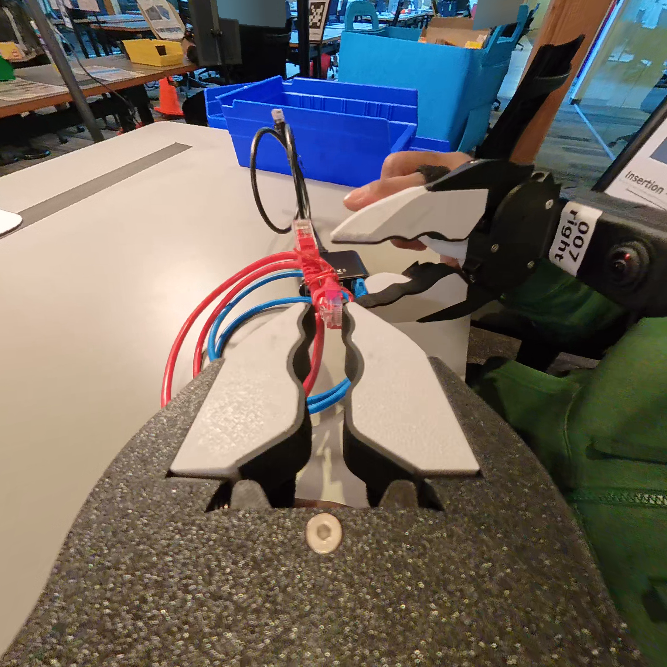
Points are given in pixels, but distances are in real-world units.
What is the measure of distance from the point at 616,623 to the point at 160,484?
0.258 feet

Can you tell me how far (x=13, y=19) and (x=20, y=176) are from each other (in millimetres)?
3791

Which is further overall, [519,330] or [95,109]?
[95,109]

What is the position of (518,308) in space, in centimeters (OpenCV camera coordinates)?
(19.9, -2.7, 32.5)

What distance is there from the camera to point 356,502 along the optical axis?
0.190m

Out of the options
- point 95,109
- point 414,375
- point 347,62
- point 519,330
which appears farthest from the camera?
point 95,109

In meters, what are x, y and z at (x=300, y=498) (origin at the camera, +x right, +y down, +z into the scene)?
(-0.021, 0.106, 0.190)

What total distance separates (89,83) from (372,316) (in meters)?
2.268

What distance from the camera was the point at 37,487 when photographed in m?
0.187

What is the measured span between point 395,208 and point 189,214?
0.371 metres

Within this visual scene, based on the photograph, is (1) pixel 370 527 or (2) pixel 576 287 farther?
(2) pixel 576 287

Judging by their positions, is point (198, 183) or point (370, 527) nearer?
point (370, 527)

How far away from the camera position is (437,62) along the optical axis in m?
0.692

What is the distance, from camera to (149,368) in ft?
0.817

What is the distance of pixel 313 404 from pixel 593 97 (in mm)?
6454

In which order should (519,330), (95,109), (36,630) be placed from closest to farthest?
(36,630) < (519,330) < (95,109)

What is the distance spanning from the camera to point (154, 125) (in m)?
0.695

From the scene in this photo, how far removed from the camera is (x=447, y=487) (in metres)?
0.061

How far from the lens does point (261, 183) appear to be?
0.496 metres

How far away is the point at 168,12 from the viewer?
2134 mm

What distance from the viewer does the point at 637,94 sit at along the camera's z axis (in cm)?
356.6

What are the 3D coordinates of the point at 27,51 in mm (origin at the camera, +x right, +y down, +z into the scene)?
(-1584, -1456, 1490)

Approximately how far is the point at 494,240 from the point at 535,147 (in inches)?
65.01
